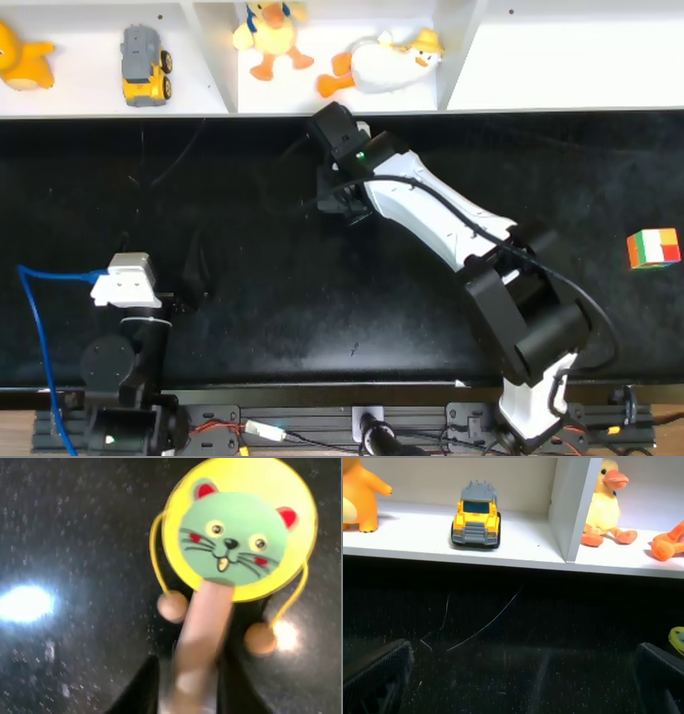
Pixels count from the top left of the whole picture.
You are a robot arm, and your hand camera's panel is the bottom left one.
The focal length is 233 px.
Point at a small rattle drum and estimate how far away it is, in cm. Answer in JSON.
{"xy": [240, 529], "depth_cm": 7.5}
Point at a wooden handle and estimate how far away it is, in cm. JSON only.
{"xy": [200, 628], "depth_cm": 8.2}
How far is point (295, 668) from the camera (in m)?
0.093
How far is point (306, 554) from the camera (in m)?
0.074
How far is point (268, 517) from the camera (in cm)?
7.3
